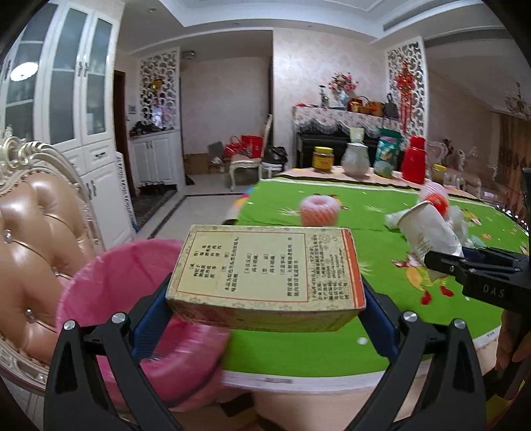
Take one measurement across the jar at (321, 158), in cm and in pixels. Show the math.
Physical size ≈ 9.6 cm
Endpoints: (312, 158), (334, 160)
Size in pixels = sqrt((334 - 312)^2 + (160 - 158)^2) = 22 px
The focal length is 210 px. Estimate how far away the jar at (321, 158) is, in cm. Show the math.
Depth = focal length * physical size / size in pixels = 210 * 9.6 / 22 = 91.6 cm
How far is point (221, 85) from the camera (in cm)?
333.9
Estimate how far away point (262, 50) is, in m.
2.75
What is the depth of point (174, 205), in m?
2.54
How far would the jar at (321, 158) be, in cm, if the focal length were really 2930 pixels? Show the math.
Depth = focal length * physical size / size in pixels = 2930 * 9.6 / 22 = 1278.5 cm
